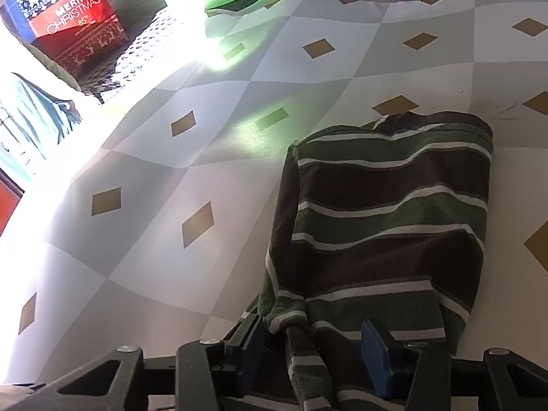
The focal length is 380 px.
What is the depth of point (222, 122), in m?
0.533
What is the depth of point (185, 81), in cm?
64.3
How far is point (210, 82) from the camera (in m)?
0.608
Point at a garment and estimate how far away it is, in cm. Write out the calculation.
Pixel: (379, 229)
Edge pixels: (265, 262), (479, 279)
Apparent span = √((479 − 265)² + (279 − 262)²) = 215 px
Actual span ≈ 14.3 cm
Depth = focal length × actual span ÷ apparent span = 380 × 14.3 ÷ 215 = 25.3 cm
